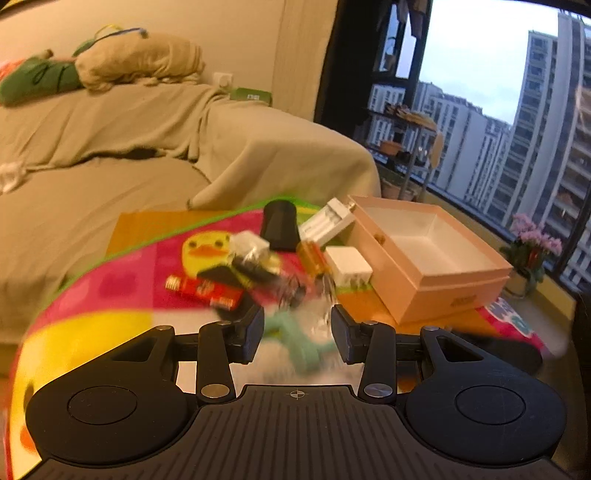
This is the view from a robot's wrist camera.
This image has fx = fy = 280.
Tell me which of the open pink box at (x=432, y=255) and the colourful play mat at (x=110, y=295) is more distant from the lens. Format: JSON
Answer:
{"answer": "open pink box"}
Tell me which of the white cube at (x=349, y=268) and the red pack at (x=202, y=290) is more distant from the lens. Format: JSON
Answer:
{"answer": "white cube"}
Tell me which of the amber bottle at (x=314, y=259) and the flower pot at (x=532, y=255) is more distant from the lens. Format: JSON
Answer:
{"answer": "flower pot"}
Tell me which of the beige covered sofa at (x=110, y=148) and the spot at pixel (x=461, y=212) is more distant from the lens. Format: JSON
Answer:
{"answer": "spot at pixel (x=461, y=212)"}
Tell me which of the spot at pixel (x=166, y=241) and the spot at pixel (x=377, y=207) is more distant from the lens. Format: JSON
Answer:
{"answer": "spot at pixel (x=377, y=207)"}
Tell me which of the black cylinder at (x=279, y=225) and the spot at pixel (x=506, y=109) is more distant from the lens. Format: JSON
Answer:
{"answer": "spot at pixel (x=506, y=109)"}
